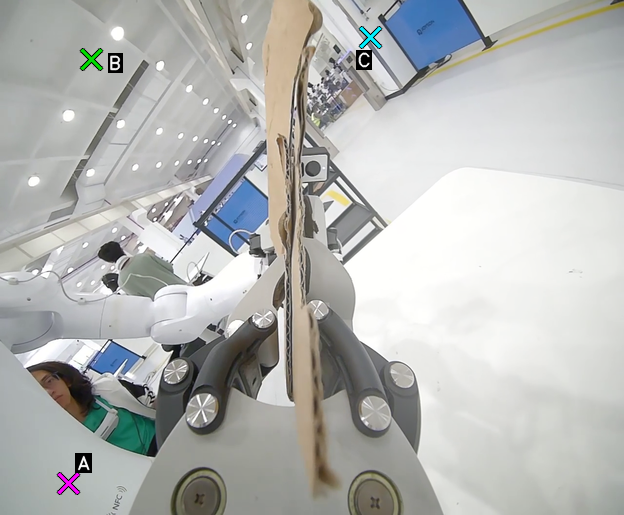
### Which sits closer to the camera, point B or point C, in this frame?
point B

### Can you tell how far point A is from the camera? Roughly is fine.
roughly 0.2 meters

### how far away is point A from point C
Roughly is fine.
roughly 4.9 meters

